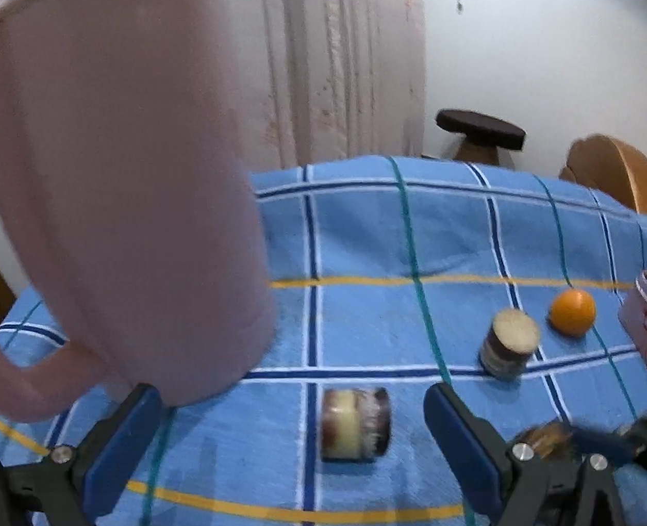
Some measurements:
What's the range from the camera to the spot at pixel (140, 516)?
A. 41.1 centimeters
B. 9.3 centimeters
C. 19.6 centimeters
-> B.
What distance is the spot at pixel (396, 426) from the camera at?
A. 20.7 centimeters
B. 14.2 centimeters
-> B.
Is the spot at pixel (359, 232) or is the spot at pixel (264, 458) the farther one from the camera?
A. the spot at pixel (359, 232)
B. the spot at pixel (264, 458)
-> A.
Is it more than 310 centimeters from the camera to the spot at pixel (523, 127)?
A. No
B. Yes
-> A.
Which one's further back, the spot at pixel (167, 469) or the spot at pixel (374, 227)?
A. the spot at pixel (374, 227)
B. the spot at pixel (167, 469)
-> A.
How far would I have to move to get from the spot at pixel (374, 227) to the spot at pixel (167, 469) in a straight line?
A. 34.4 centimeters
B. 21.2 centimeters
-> B.
